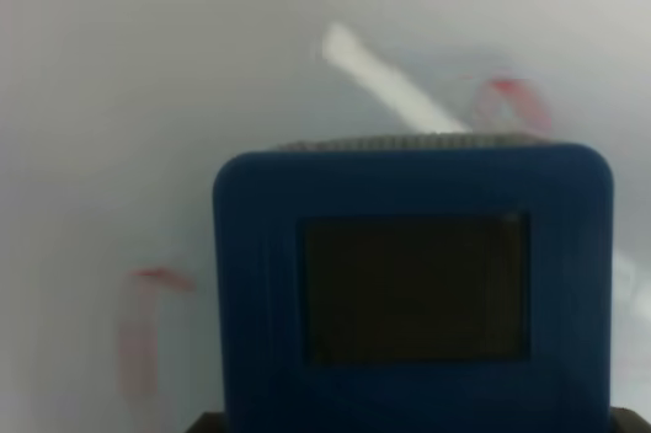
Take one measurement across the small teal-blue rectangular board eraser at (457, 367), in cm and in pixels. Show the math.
Physical size: about 5.1 cm
Edge pixels: (224, 370), (608, 366)
Apparent size = sqrt((608 - 224)^2 + (370 - 366)^2) = 384 px
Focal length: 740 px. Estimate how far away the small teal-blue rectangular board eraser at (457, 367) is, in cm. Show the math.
Distance from the camera = focal length * physical size / apparent size = 740 * 5.1 / 384 = 9.8 cm
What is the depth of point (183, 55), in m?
0.127
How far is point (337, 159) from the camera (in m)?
0.095
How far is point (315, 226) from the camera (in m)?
0.096
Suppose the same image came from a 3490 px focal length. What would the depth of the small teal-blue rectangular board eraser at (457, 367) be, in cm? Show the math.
Distance from the camera = focal length * physical size / apparent size = 3490 * 5.1 / 384 = 46.4 cm
